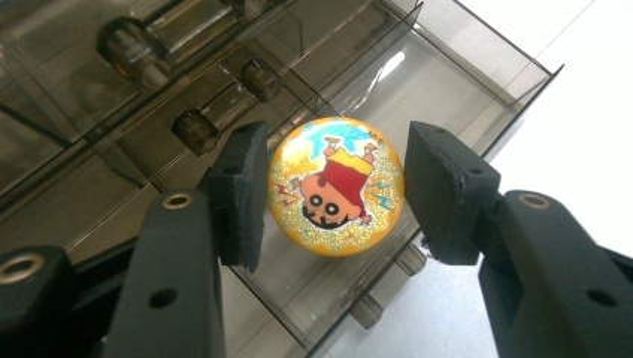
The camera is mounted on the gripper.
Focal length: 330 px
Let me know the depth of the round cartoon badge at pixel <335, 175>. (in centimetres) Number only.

9.2

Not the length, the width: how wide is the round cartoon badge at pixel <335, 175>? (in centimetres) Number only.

3.9

